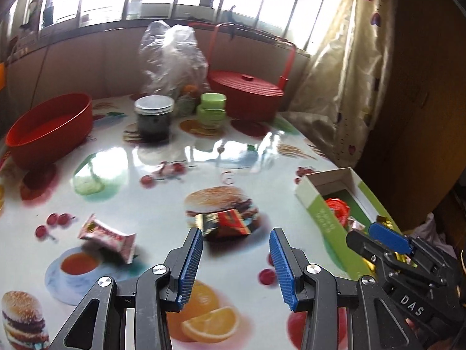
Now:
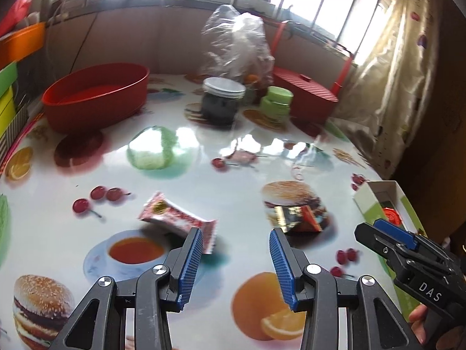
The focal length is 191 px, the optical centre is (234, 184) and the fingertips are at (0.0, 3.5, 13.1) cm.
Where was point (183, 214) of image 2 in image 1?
[108, 231]
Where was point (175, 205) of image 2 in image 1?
[102, 224]
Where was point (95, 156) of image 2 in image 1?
[50, 187]
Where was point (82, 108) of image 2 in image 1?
[38, 145]
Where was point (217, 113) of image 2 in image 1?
[151, 130]
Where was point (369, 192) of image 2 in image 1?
[309, 186]
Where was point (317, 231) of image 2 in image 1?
[243, 234]
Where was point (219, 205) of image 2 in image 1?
[143, 219]
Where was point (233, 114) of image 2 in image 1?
[167, 129]
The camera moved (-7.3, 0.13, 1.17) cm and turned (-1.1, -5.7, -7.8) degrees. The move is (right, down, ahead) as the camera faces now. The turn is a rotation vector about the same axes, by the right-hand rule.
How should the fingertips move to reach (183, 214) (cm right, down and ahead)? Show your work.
Same point in image 1: (108, 231)
Lens distortion: too large to triangulate
Depth ≈ 16.1 cm
Right of the camera = (x - centre x) × depth / focal length = (183 - 234) × 16.1 / 191 = -4.3 cm
Down from the camera = (y - centre y) × depth / focal length = (214 - 184) × 16.1 / 191 = 2.5 cm
From the fingertips = (right, down, depth) - fingertips = (-4.3, 2.5, 16.1) - (0.0, 3.5, 13.1) = (-4.3, -1.0, 3.0) cm
If I closed now, would that point be between the fingertips? no
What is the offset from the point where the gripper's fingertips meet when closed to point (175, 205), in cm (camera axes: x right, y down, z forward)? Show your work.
Same point in image 1: (102, 224)
Lens distortion: too large to triangulate
Depth ≈ 16.4 cm
Right of the camera = (x - centre x) × depth / focal length = (175 - 234) × 16.4 / 191 = -5.1 cm
Down from the camera = (y - centre y) × depth / focal length = (205 - 184) × 16.4 / 191 = 1.8 cm
From the fingertips = (right, down, depth) - fingertips = (-5.1, 1.8, 16.4) - (0.0, 3.5, 13.1) = (-5.1, -1.7, 3.3) cm
If I closed now, would that point be between the fingertips? no
